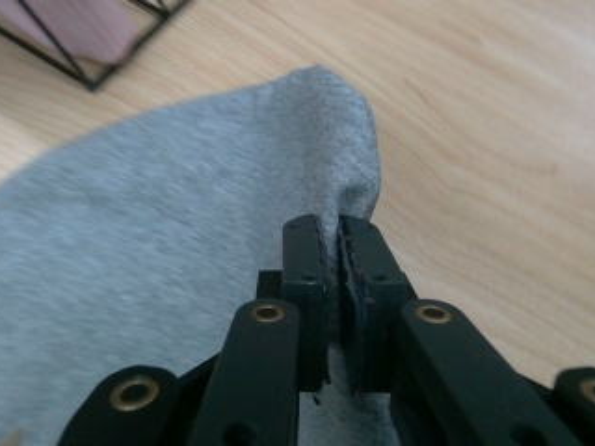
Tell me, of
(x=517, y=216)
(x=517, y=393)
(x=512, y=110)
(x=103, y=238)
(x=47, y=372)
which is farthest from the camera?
(x=512, y=110)

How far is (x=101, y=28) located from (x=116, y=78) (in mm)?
26

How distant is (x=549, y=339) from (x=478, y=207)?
71 millimetres

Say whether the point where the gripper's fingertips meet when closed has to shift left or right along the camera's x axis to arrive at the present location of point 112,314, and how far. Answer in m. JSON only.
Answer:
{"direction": "left", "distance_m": 0.087}

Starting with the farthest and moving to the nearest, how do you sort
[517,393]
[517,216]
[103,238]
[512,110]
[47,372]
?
[512,110] > [517,216] > [103,238] > [47,372] > [517,393]

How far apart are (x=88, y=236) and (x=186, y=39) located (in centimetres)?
12.7

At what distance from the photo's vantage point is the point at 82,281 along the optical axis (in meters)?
0.177

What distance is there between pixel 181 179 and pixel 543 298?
18.6 cm

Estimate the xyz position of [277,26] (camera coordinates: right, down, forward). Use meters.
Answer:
(-0.012, -0.118, 0.242)

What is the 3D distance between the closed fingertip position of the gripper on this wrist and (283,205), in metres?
0.076

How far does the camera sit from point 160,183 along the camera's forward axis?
0.638ft

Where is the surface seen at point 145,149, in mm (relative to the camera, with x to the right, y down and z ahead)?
(-75, -36, 199)

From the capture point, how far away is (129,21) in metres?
0.215

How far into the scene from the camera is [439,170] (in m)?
0.217

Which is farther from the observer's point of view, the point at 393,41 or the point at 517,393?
the point at 393,41

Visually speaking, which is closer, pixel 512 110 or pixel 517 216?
pixel 517 216

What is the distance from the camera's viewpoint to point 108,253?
0.598 feet

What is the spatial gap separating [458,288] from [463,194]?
5.2 cm

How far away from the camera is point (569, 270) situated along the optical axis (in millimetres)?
204

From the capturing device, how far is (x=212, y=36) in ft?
0.772

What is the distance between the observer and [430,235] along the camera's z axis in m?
0.203

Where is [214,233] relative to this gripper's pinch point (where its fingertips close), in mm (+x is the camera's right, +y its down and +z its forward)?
(-46, -2, 77)

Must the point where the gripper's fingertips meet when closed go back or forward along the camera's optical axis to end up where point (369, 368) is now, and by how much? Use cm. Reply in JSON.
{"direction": "back", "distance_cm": 3.5}

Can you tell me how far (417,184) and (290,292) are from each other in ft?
0.499

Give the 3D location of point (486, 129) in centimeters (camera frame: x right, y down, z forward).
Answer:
(10.7, -5.3, 23.0)

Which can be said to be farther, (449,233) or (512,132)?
(512,132)

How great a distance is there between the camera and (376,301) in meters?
0.076
